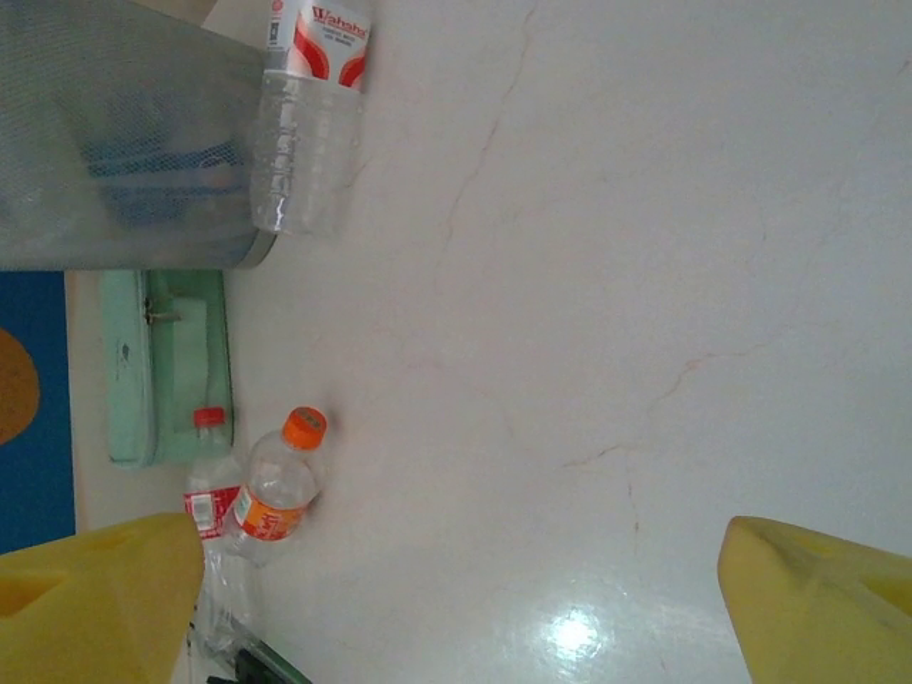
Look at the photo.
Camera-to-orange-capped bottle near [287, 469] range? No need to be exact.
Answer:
around 431 mm
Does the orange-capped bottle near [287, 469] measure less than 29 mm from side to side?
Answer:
no
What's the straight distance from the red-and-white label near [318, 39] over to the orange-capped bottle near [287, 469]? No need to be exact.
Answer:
around 305 mm
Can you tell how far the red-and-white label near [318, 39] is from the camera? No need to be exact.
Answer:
around 359 mm
